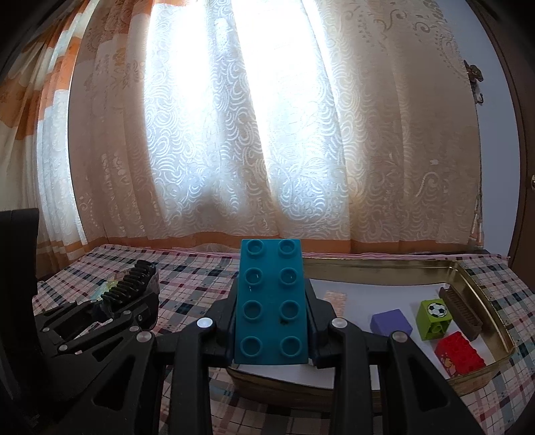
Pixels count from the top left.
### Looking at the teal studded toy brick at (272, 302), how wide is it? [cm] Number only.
3.1

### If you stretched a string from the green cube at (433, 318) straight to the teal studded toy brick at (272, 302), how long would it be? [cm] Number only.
19.7

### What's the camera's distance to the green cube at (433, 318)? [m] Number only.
0.153

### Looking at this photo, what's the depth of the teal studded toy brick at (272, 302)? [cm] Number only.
8.8

